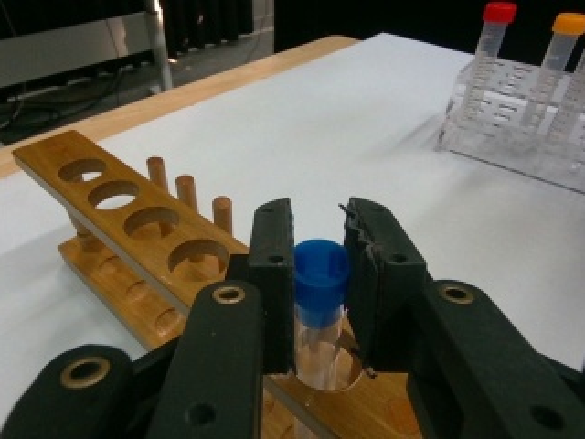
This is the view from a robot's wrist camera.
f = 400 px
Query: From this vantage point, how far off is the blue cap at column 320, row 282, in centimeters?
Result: 8.8
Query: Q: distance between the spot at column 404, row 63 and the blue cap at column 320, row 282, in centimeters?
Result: 55.6
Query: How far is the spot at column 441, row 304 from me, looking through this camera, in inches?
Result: 2.7
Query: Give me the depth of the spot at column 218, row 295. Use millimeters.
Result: 70
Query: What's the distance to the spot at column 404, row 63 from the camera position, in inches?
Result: 22.3
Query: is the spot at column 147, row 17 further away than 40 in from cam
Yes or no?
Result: yes
